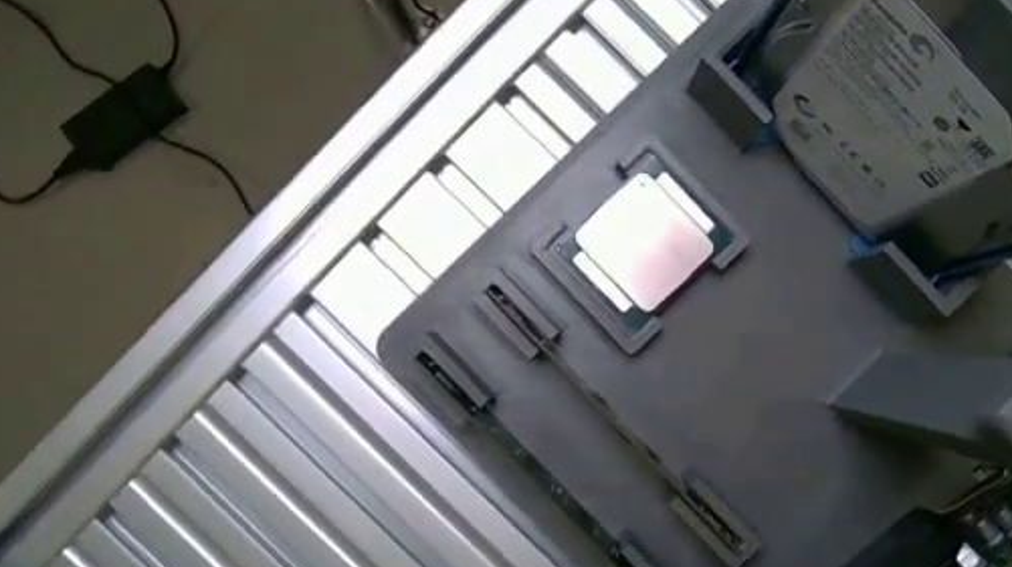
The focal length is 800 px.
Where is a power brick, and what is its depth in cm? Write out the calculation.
Position in the image: (116, 111)
Edges: (71, 157), (171, 84)
Span in the image = sqrt((171 - 71)**2 + (157 - 84)**2) = 124 px
True span ~ 18.6 cm
Depth = focal length * true span / span in the image = 800 * 18.6 / 124 = 120.0 cm
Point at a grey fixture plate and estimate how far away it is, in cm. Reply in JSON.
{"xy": [792, 368], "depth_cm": 31.6}
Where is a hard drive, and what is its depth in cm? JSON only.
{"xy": [899, 83], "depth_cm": 21.9}
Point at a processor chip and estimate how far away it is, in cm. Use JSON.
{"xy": [641, 247], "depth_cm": 30.1}
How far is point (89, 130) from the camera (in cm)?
115.9
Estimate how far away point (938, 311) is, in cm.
28.0
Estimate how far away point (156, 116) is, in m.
1.157
